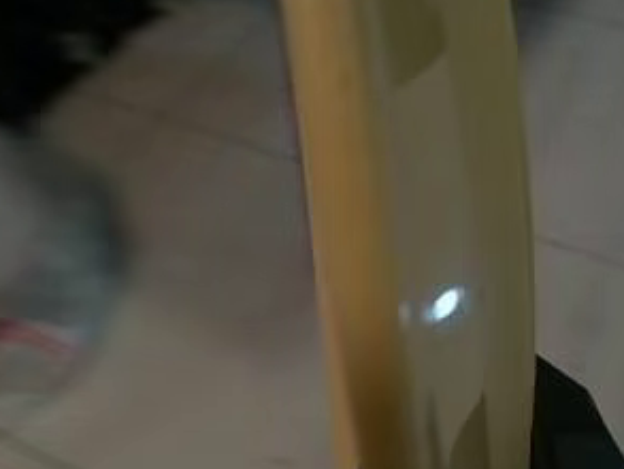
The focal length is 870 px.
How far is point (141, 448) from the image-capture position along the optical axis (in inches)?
34.60

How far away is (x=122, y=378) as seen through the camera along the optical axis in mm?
945

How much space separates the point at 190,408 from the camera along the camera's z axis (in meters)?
0.902

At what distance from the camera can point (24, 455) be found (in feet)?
2.941

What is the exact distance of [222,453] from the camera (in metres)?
0.860

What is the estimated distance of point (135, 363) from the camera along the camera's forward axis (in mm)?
956

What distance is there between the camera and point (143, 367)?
0.949 metres
